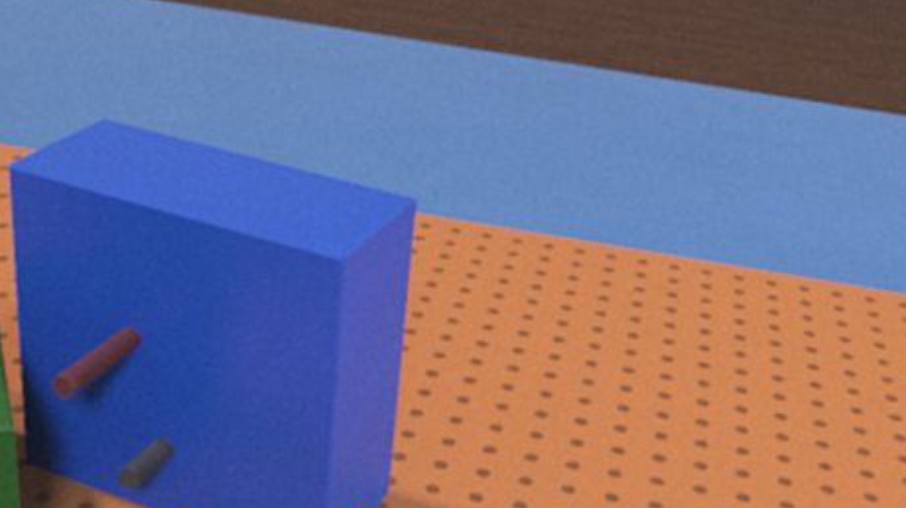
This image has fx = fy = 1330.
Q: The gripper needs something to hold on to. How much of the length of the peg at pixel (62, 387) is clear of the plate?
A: 2.2 cm
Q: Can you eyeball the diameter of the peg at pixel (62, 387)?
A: 0.5 cm
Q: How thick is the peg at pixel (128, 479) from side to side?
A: 0.5 cm
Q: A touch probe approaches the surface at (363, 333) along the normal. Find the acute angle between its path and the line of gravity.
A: 90°
